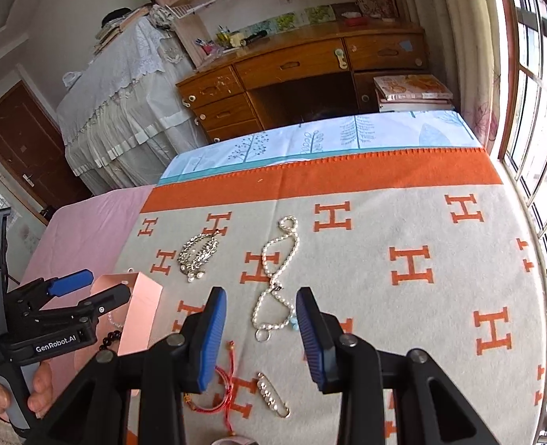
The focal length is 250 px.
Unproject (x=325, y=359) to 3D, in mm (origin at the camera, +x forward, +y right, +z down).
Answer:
(70, 18, 45)

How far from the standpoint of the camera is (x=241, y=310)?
260 mm

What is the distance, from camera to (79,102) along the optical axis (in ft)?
4.141

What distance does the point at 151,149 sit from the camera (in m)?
1.314

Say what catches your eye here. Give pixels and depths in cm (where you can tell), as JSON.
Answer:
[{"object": "pin", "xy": [271, 393], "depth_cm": 18.9}, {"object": "pearl necklace", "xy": [277, 270]}]

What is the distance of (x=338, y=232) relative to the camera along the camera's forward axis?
0.912 ft

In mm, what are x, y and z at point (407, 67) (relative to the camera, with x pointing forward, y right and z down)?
(717, 545, -621)

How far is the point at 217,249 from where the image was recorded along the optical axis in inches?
12.96

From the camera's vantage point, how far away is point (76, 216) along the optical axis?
1027mm

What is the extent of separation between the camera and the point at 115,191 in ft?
3.077

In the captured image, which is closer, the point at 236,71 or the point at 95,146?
the point at 236,71

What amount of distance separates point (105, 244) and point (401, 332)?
871 millimetres

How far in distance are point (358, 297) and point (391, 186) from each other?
0.154 meters

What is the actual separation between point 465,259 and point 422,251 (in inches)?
2.09

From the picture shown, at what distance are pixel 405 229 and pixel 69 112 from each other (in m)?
2.380

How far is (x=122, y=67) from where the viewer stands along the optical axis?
100.9cm

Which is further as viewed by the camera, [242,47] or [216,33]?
[216,33]

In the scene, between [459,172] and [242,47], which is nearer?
[459,172]
